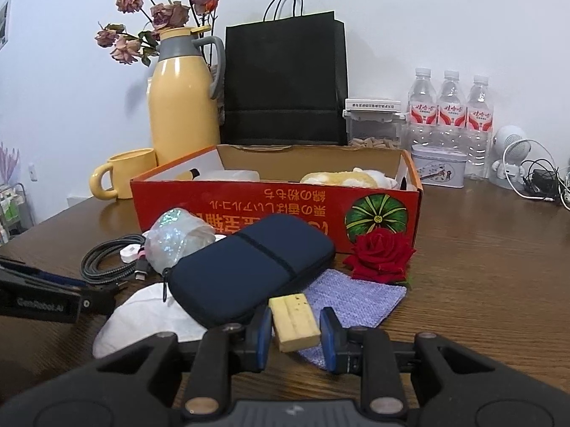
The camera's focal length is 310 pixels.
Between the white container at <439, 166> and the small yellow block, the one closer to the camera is the small yellow block.
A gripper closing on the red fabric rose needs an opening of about 4.9 centimeters.
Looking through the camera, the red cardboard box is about 28.5 centimeters away.
